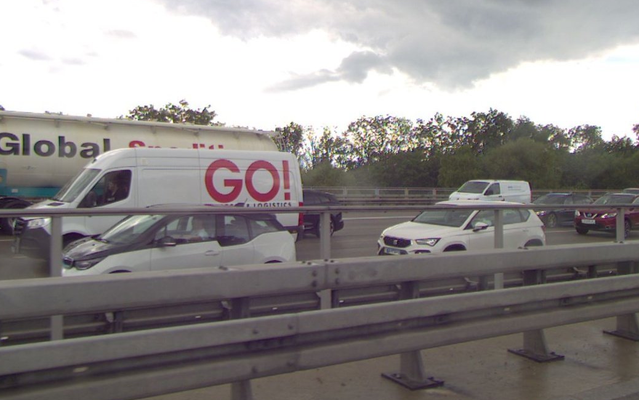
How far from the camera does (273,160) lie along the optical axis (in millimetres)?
15125

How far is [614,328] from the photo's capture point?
19.0 feet

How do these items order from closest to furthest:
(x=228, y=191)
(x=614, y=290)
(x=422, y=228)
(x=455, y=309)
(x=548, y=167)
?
(x=455, y=309) < (x=614, y=290) < (x=422, y=228) < (x=228, y=191) < (x=548, y=167)

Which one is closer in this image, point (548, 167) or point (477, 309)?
point (477, 309)

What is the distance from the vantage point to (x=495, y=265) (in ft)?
15.1

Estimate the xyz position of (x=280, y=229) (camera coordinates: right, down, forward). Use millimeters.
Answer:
(-680, 466, 10192)

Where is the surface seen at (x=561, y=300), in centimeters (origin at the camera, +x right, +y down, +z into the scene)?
(179, 71, 478)

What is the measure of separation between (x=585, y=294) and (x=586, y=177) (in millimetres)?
81852

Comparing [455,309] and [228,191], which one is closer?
[455,309]

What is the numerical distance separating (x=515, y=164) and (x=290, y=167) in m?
64.9

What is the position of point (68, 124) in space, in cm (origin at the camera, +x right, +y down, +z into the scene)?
(-834, -239, 1925)

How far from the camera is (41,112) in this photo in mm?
18868

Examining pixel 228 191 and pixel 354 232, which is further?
pixel 354 232

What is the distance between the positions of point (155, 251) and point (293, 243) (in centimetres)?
251

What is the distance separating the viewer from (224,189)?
1429cm

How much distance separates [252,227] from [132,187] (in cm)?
447

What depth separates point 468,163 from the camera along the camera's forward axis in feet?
258

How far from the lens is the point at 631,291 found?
5361 mm

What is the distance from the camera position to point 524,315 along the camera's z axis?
4523 millimetres

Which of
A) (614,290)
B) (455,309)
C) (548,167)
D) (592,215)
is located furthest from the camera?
(548,167)

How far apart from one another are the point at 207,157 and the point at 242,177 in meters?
0.99

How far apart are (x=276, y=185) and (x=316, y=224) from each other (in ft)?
31.5

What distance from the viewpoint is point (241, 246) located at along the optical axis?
9605mm
